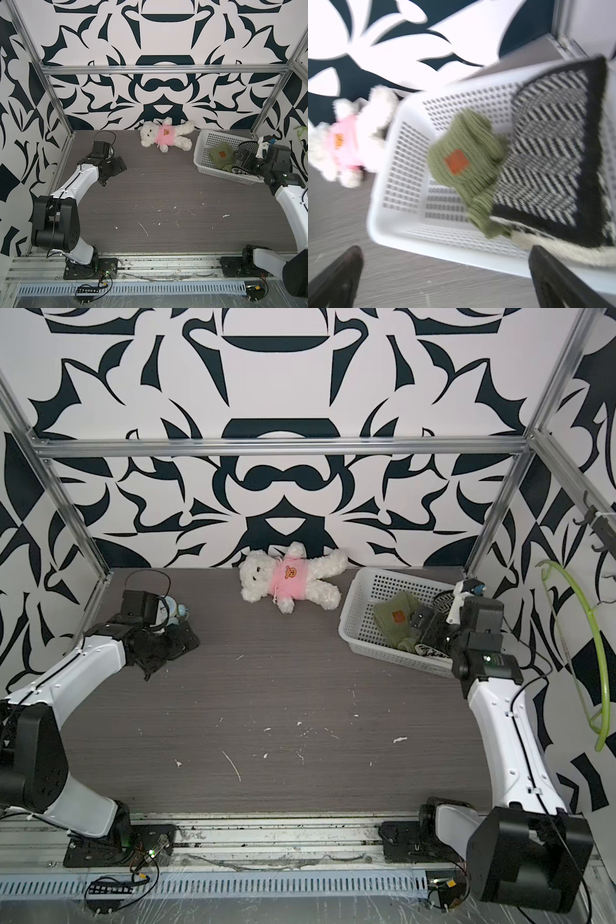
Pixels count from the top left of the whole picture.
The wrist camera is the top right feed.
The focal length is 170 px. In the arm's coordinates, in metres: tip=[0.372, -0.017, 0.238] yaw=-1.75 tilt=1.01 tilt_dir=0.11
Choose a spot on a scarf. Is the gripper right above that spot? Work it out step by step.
Scarf: pixel (554, 159)
Where the gripper would land: (498, 252)
Error right in the picture ≈ 0.078 m
Error up in the picture ≈ 0.093 m
Picture right, in the arm's axes = (cos(yaw), sin(yaw)) = (cos(-1.75), sin(-1.75)) = (-0.178, -0.984)
Picture up, in the arm's axes = (-sin(yaw), cos(yaw)) = (0.984, -0.178)
Move = error right × picture right + error up × picture up = 0.078 × (-0.178, -0.984) + 0.093 × (0.984, -0.178) = (0.078, -0.093) m
Target = tip + move = (0.372, -0.017) + (0.078, -0.093) = (0.450, -0.110) m
Distance to move = √(0.078² + (-0.093)²) = 0.121 m
Lined up (within 0.02 m)? 0.121 ≥ 0.02, so no
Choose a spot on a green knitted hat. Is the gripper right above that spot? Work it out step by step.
Green knitted hat: pixel (462, 157)
Where the gripper would land: (498, 252)
Error right in the picture ≈ -0.051 m
Error up in the picture ≈ 0.134 m
Picture right, in the arm's axes = (cos(yaw), sin(yaw)) = (cos(-1.75), sin(-1.75)) = (-0.178, -0.984)
Picture up, in the arm's axes = (-sin(yaw), cos(yaw)) = (0.984, -0.178)
Move = error right × picture right + error up × picture up = -0.051 × (-0.178, -0.984) + 0.134 × (0.984, -0.178) = (0.141, 0.026) m
Target = tip + move = (0.372, -0.017) + (0.141, 0.026) = (0.513, 0.009) m
Distance to move = √(0.141² + 0.026²) = 0.143 m
Lined up (within 0.02 m)? 0.143 ≥ 0.02, so no
